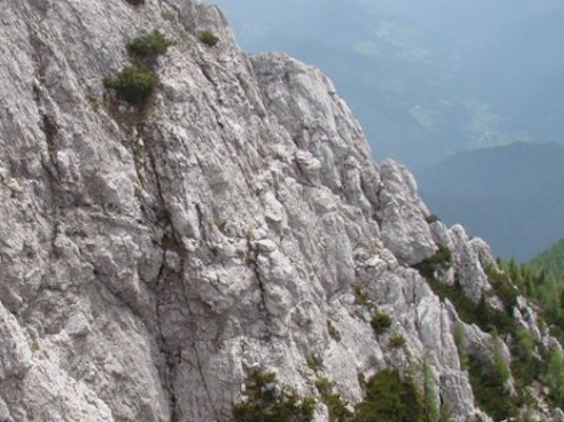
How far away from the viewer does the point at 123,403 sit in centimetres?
3461

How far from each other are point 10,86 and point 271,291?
16194 millimetres

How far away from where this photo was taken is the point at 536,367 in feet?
240

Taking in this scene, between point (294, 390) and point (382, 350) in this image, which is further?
point (382, 350)

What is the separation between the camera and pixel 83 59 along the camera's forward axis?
39.8 meters

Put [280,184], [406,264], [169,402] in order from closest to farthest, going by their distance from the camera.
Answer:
[169,402], [280,184], [406,264]

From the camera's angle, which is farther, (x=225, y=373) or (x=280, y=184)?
(x=280, y=184)

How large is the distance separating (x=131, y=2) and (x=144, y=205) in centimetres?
1327

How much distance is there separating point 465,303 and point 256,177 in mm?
30163

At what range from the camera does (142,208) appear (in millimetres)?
38244

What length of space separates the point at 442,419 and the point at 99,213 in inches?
1023

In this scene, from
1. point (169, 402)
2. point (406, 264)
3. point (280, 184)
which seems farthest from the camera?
point (406, 264)

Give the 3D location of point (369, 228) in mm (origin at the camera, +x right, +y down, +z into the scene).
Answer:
(6322, 1413, 59890)

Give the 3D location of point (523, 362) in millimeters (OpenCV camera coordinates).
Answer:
(21102, 13535, 71645)

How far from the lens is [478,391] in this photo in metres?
62.3

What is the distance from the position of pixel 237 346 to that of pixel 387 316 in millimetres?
15765

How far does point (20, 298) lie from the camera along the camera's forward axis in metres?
32.3

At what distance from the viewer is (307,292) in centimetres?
4344

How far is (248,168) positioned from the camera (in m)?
47.8

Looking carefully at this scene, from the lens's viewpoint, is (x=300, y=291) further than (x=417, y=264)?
No

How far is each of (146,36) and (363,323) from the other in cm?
2179

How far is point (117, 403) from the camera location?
34.4m

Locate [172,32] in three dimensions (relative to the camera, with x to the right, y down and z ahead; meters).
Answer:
(-6.55, -10.38, 47.21)
